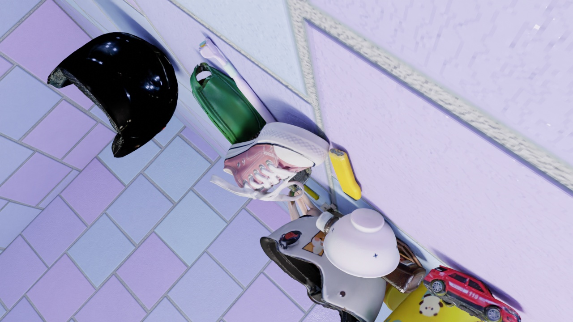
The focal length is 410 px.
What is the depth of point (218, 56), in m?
0.561
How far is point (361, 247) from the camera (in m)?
0.592
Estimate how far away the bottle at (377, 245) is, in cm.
68.9
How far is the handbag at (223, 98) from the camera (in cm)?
65.8
